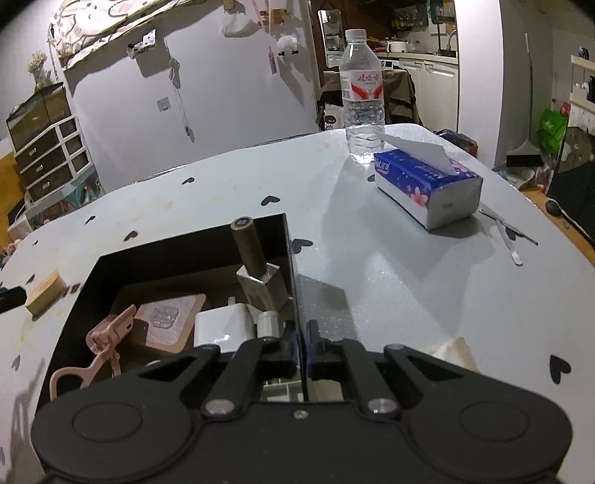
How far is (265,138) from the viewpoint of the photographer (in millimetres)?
1159

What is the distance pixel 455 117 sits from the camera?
1.543m

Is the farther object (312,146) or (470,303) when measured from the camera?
(312,146)

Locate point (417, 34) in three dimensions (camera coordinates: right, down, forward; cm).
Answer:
(122.3, -240.1, 204.2)

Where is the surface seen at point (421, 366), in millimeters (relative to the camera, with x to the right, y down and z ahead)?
(37, 34, 76)

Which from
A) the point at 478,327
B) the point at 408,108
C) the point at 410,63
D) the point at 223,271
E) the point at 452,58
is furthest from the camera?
the point at 410,63

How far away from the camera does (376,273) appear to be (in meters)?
0.252

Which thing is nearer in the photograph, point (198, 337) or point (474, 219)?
point (198, 337)

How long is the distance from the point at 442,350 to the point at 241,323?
0.147 meters

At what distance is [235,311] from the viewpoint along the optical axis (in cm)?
20.3

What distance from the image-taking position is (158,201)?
45.8cm

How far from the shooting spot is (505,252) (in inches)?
9.49

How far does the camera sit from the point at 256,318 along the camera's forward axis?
229 mm

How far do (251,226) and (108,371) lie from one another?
18.3 centimetres

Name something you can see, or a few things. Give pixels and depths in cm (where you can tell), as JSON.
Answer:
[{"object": "pink square case", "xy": [167, 320], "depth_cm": 21.9}, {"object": "brown cap", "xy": [260, 272], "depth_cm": 20.9}, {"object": "water bottle", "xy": [363, 93]}, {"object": "blue tissue pack", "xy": [428, 182], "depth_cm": 25.5}, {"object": "white charger", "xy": [223, 328], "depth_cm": 19.3}, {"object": "pink clip", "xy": [108, 335], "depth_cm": 17.3}]

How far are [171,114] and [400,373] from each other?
1.306 metres

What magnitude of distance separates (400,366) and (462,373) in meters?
0.019

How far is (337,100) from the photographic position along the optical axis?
1038 millimetres
